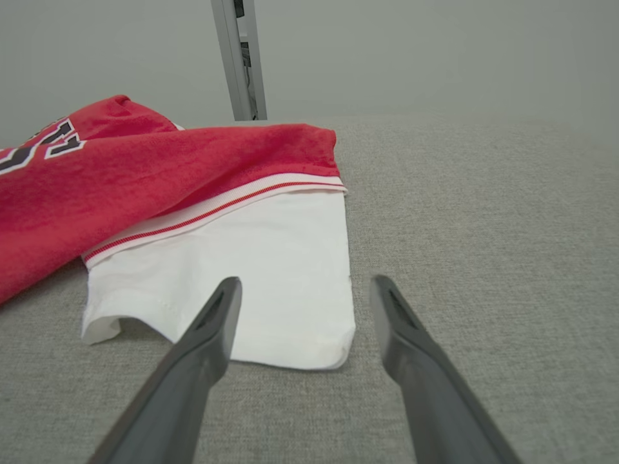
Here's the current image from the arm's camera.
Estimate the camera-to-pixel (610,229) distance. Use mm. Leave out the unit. 197
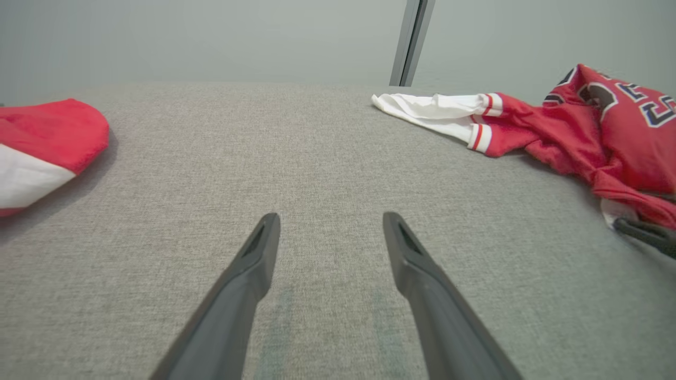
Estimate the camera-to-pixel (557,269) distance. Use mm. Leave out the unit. 158
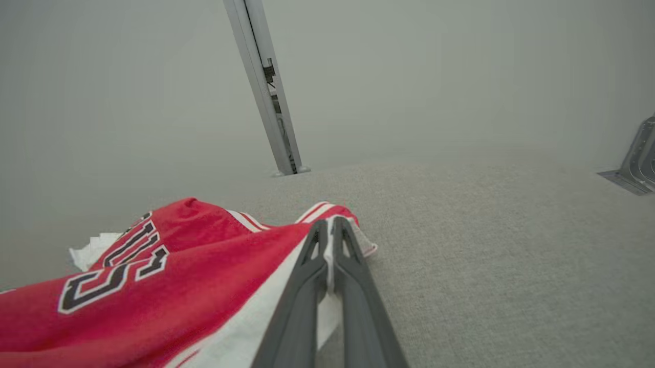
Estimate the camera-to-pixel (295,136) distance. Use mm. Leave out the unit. 640
